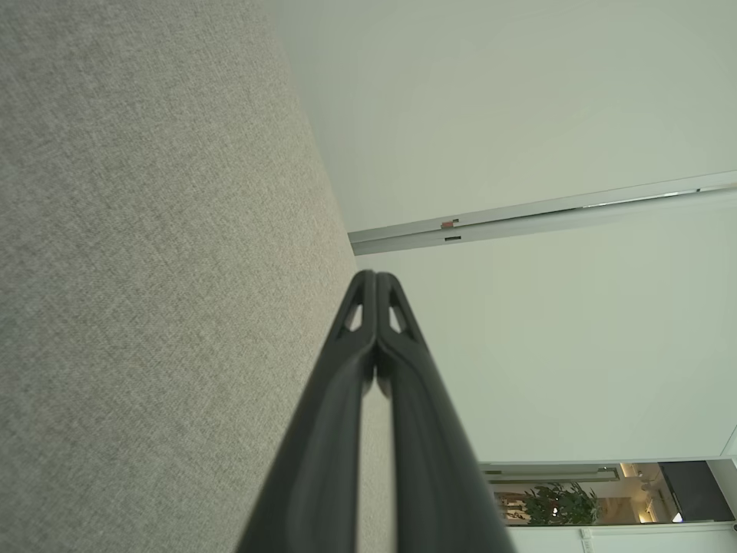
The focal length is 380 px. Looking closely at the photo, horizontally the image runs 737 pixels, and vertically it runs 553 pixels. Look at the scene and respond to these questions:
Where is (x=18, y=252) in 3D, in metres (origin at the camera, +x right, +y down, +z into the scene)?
(-0.107, -0.007, 0.110)

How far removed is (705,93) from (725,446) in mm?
1118

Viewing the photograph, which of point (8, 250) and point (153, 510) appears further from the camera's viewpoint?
point (153, 510)

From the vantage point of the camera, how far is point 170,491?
0.157 meters

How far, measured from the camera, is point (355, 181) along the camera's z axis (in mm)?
712

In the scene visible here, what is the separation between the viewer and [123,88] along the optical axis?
15.2 cm

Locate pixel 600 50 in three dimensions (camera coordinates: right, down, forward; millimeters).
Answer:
(321, -312, 506)

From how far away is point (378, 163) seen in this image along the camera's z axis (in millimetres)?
679

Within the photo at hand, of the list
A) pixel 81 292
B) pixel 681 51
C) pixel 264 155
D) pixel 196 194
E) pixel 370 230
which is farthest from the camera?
pixel 370 230

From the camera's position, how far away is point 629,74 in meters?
0.522

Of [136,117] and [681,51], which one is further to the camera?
[681,51]

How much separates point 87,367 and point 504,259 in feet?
2.548

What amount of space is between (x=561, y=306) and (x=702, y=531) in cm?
334.8

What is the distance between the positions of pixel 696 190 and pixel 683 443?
889 millimetres

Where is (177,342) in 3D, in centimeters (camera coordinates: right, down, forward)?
(-8.5, 3.0, 16.8)

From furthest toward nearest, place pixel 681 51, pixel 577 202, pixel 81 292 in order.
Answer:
1. pixel 577 202
2. pixel 681 51
3. pixel 81 292

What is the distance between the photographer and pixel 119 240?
0.144 metres

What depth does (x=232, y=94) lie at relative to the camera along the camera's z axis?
230 millimetres

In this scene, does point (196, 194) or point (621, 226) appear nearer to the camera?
point (196, 194)

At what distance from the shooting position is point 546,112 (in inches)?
22.75

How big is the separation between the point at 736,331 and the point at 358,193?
2.923 feet

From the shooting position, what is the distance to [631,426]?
108.6 centimetres

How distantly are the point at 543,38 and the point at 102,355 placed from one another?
0.614m
